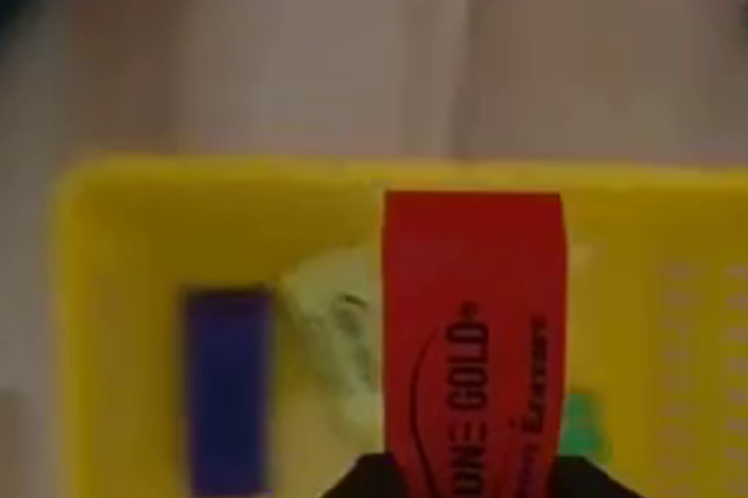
If an editor dragged the two together until they overlapped, respecting occlusion by depth, which of the blue eraser @ column 230, row 389 or the red eraser @ column 475, row 335 would stay fully visible? the red eraser
Sweeping your eyes across the image from right to left, which do you reach first, the blue eraser @ column 230, row 389 or the red eraser @ column 475, row 335? the red eraser
Which appears later when sweeping across the photo from left to right, the red eraser @ column 475, row 335 or the blue eraser @ column 230, row 389? the red eraser
What sign is the yellow bin @ column 728, row 335's horizontal offset from centre if rightward counts as positive, negative or positive? positive
If the camera's near clipping plane were pushed steadily outward, which of the red eraser @ column 475, row 335 or the blue eraser @ column 230, row 389 would get clipped first? the red eraser
